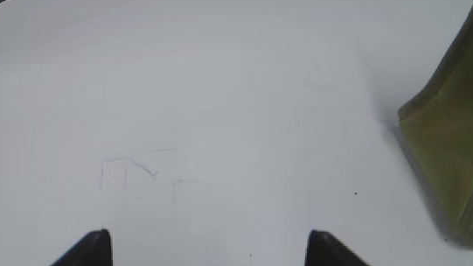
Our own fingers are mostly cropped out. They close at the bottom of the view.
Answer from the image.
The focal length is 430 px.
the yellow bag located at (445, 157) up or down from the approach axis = down
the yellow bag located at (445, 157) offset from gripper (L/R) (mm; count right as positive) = +217
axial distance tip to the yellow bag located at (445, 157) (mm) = 259
